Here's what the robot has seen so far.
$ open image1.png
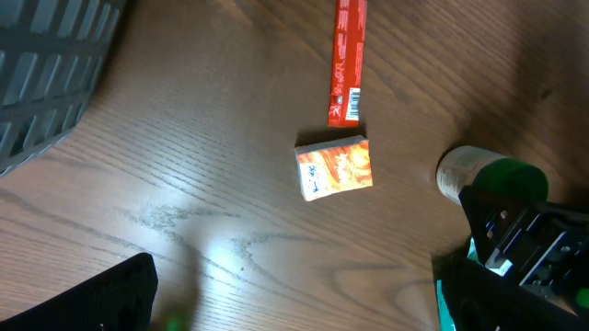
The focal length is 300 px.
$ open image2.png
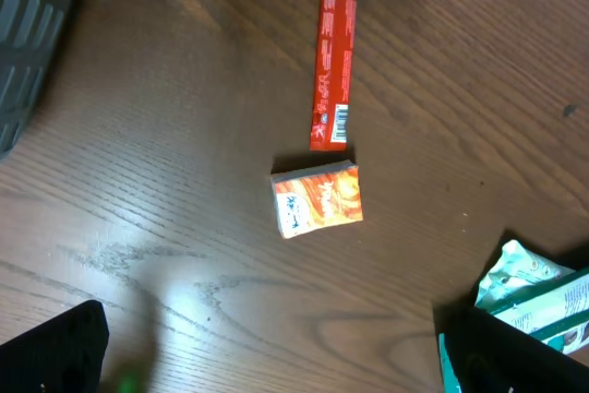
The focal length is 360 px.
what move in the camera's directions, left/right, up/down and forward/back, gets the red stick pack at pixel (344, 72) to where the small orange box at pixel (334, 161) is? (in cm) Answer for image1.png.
1.0 cm left, 8.8 cm down, 0.1 cm forward
